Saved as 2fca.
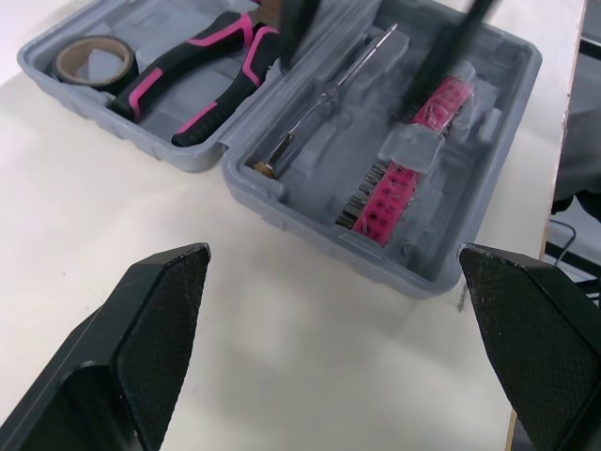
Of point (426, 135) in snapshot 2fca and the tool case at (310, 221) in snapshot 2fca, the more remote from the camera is point (426, 135) in snapshot 2fca.
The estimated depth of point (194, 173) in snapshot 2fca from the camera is 18.6cm.
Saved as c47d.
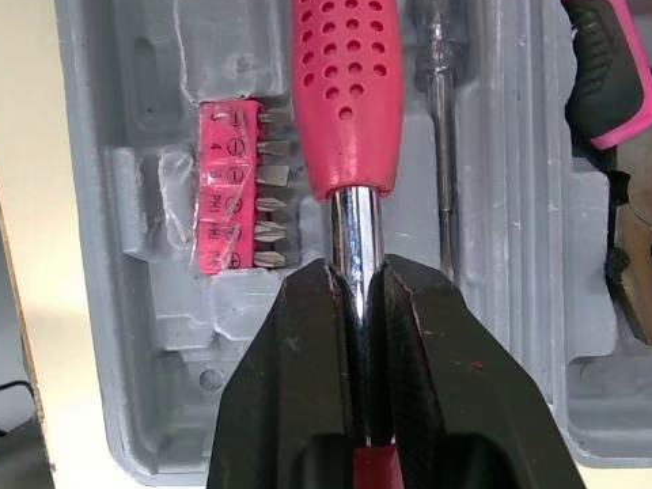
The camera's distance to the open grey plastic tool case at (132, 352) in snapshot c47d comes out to 15.6cm.
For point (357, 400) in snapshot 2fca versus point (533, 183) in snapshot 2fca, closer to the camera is point (357, 400) in snapshot 2fca.
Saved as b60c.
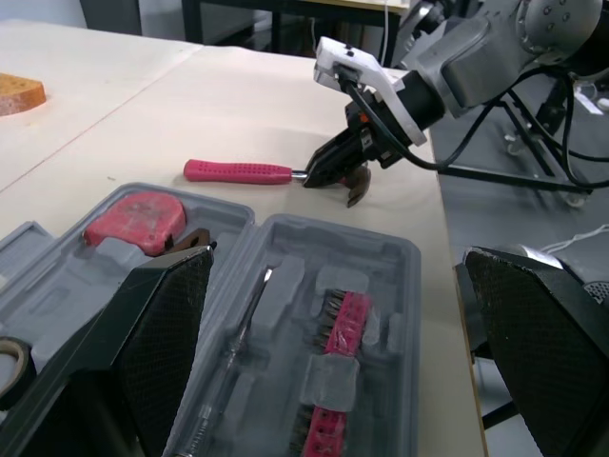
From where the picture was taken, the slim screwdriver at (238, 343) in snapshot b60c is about 21.6cm away.
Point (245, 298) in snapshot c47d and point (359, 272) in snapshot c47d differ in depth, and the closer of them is point (359, 272) in snapshot c47d.
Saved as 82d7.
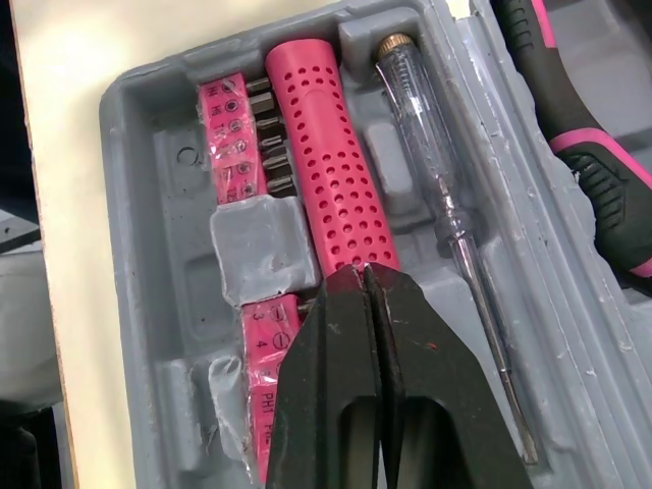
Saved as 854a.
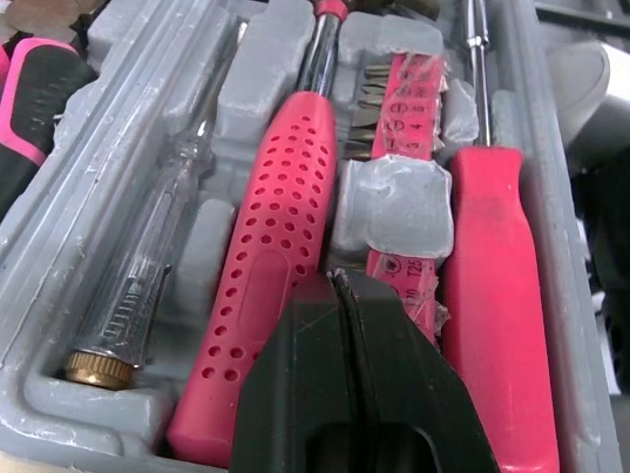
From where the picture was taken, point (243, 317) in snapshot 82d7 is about 11.3cm away.
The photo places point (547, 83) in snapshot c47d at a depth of 14.0cm.
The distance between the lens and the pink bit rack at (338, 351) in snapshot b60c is 21.0cm.
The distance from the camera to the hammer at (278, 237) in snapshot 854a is 11.1cm.
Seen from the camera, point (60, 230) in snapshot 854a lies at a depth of 9.9cm.
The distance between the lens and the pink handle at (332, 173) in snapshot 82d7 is 12.1cm.
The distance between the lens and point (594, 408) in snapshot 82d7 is 9.5cm.
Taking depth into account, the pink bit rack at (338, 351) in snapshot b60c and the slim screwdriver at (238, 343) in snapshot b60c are 5.8cm apart.
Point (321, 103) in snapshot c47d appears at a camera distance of 9.8cm.
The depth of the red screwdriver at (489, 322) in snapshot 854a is 10.3cm.
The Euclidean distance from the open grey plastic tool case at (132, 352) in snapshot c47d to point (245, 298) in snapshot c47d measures 3.9cm.
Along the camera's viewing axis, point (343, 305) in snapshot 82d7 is 7.4cm out.
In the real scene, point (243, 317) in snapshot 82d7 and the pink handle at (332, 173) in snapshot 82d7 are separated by 5.0cm, point to point.
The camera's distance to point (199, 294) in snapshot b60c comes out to 9.1cm.
